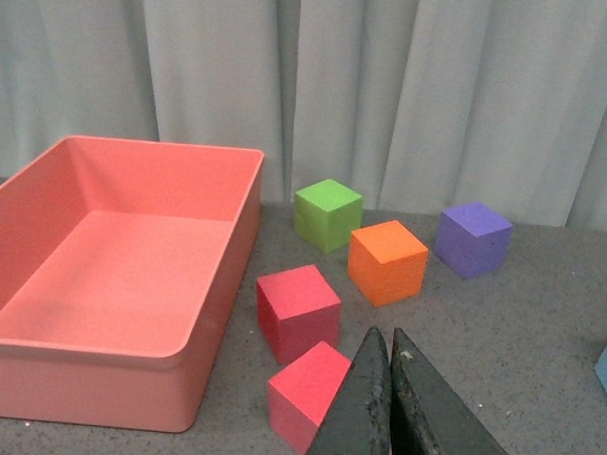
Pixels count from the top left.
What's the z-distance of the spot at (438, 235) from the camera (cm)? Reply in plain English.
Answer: Measured from the camera, the spot at (438, 235) is 57.8 centimetres away.
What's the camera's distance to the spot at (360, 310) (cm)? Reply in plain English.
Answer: The spot at (360, 310) has a depth from the camera of 50.1 centimetres.
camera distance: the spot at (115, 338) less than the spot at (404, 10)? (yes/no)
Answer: yes
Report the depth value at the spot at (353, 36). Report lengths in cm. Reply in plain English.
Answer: The photo places the spot at (353, 36) at a depth of 56.0 centimetres.
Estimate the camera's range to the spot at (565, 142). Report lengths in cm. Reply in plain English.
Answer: The estimated depth of the spot at (565, 142) from the camera is 59.1 centimetres.
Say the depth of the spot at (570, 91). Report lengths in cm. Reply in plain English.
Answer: Measured from the camera, the spot at (570, 91) is 55.5 centimetres away.
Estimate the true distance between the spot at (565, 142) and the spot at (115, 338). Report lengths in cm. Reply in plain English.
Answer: The real-world distance between the spot at (565, 142) and the spot at (115, 338) is approximately 56.4 centimetres.
